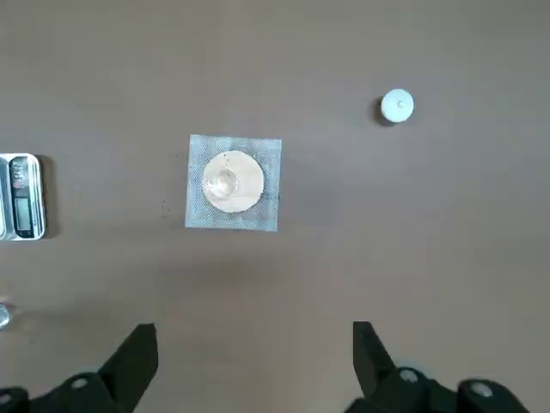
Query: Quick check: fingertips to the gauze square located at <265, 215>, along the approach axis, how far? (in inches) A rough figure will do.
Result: 12 inches
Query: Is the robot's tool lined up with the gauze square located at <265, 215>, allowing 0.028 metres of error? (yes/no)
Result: Yes
